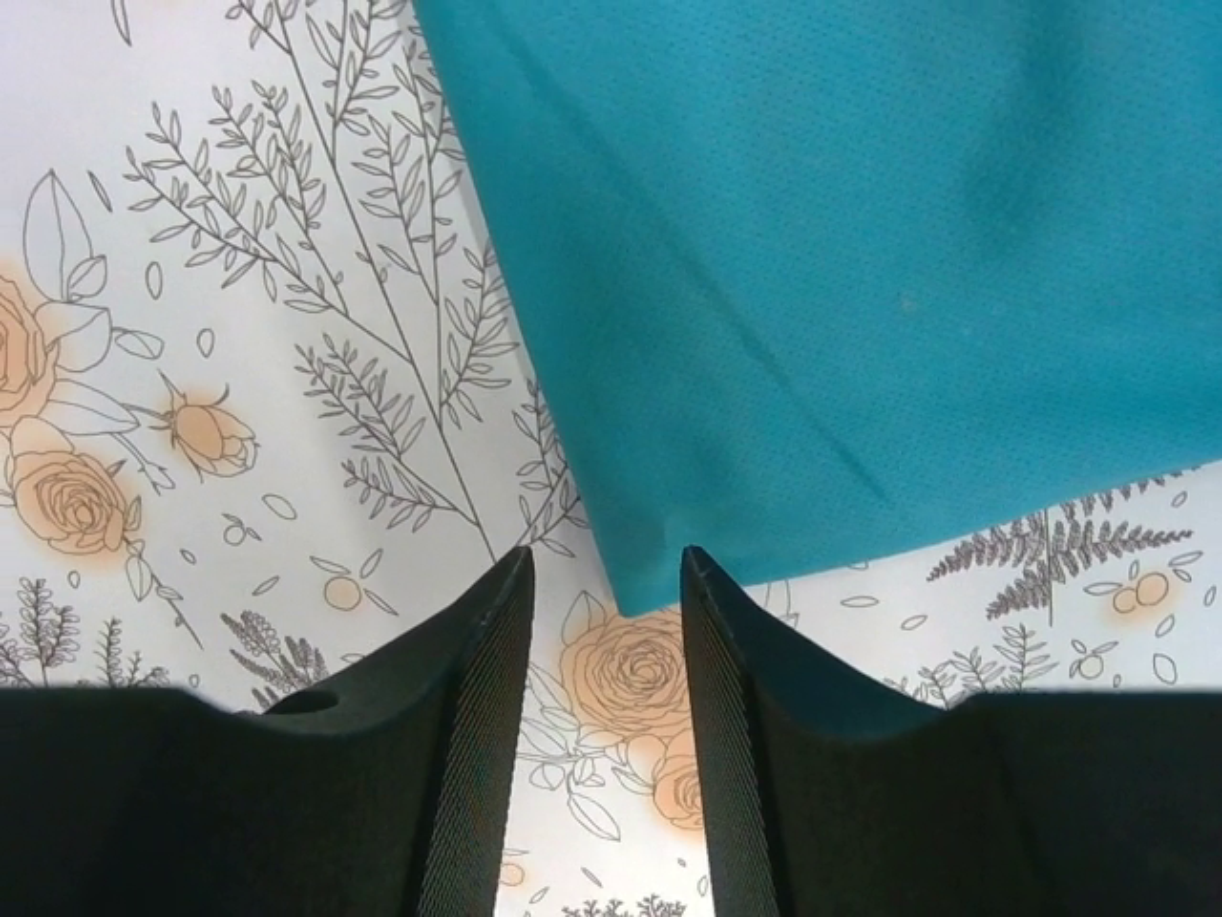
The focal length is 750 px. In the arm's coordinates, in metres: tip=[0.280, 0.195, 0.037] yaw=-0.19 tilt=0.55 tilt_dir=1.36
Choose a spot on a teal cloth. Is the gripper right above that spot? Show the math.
Teal cloth: at (863, 268)
Spot straight below the gripper: (604, 520)
Gap right in the picture ≈ 0.052 m
Gap up in the picture ≈ 0.056 m
Picture right, in the arm's axes = (cos(yaw), sin(yaw)) = (cos(-0.19), sin(-0.19)) = (0.982, -0.189)
Picture up, in the arm's axes = (-sin(yaw), cos(yaw)) = (0.189, 0.982)
Move = gap right × picture right + gap up × picture up = 0.052 × (0.982, -0.189) + 0.056 × (0.189, 0.982) = (0.062, 0.045) m
Goal = tip + move = (0.280, 0.195) + (0.062, 0.045) = (0.342, 0.240) m
Distance to move = √(0.062² + 0.045²) = 0.077 m
Lined up (within 0.02 m)? 0.077 ≥ 0.02, so no
